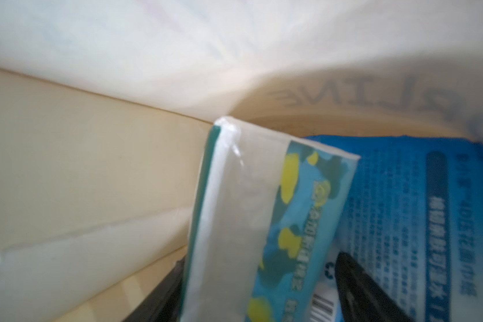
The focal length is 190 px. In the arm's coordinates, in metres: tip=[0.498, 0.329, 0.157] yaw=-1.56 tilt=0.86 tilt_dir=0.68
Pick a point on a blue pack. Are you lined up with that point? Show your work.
Blue pack: at (417, 229)
Spot straight below the gripper: (266, 261)
Offset right in the image: about 0.061 m
Offset up in the image: about 0.017 m
Image right, in the arm's axes = (cos(yaw), sin(yaw)) = (cos(-1.56), sin(-1.56)) = (0.011, -1.000)
Image up, in the arm's axes = (-sin(yaw), cos(yaw)) = (1.000, 0.011)
Move = offset right * image right + offset up * image up = 0.061 * (0.011, -1.000) + 0.017 * (1.000, 0.011) = (0.018, -0.061) m
New position = tip + move = (0.498, 0.329) + (0.018, -0.061) = (0.516, 0.268) m
Distance to move = sqrt(0.018^2 + (-0.061)^2) = 0.064 m
Lined up (within 0.02 m)? 0.064 >= 0.02, so no
